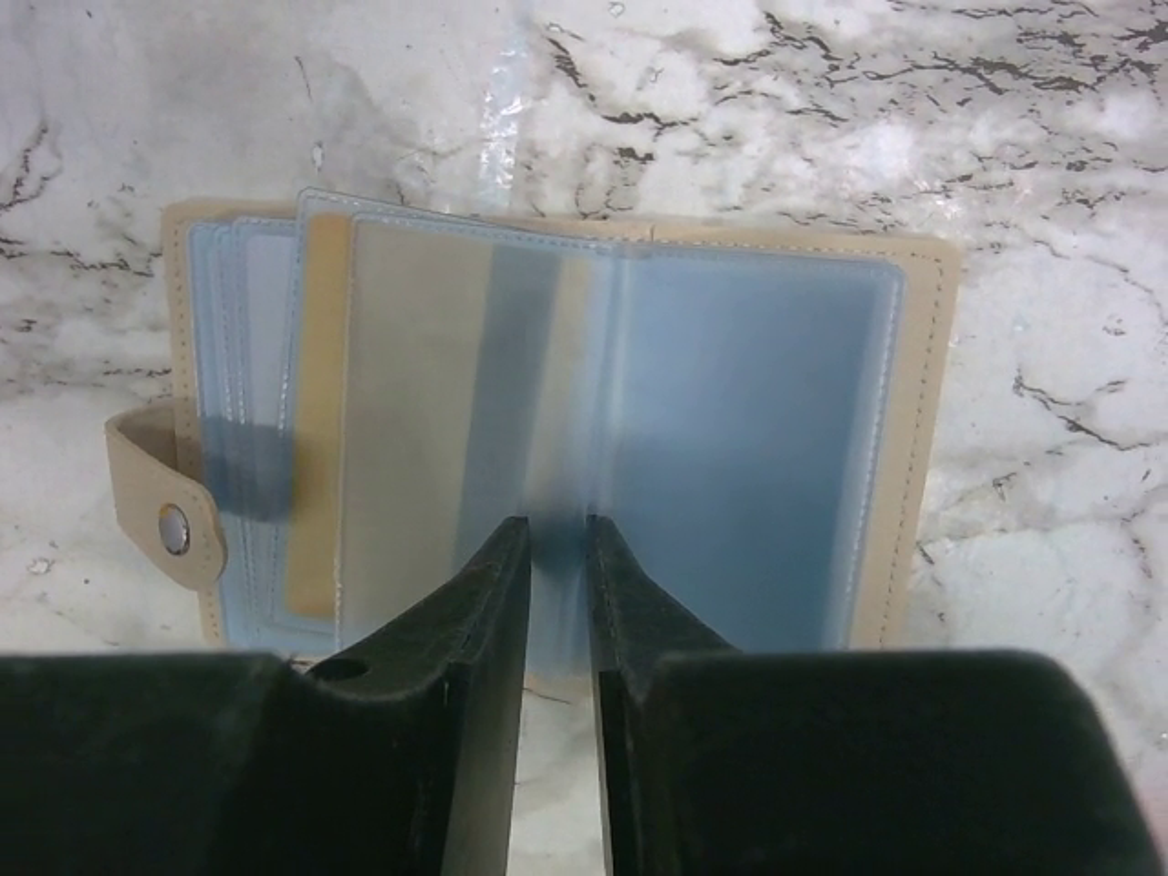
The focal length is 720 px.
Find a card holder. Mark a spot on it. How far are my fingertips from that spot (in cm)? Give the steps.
Where the fingertips would meet: at (559, 537), depth ≈ 14.9 cm
Card holder: at (719, 391), depth ≈ 13.9 cm
Forward = object depth - fingertip depth = 13.9 - 14.9 = -1.0 cm
Right of the fingertips ≈ 3.1 cm
Down from the fingertips ≈ -2.9 cm
Straight-line distance = sqrt(forward^2 + right^2 + down^2) = sqrt((-1.0)^2 + 3.1^2 + (-2.9)^2) = 4.4 cm
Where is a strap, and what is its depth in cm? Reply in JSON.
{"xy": [168, 515], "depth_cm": 13.1}
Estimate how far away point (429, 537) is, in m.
0.152
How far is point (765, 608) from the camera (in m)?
0.149
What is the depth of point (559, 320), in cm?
13.7
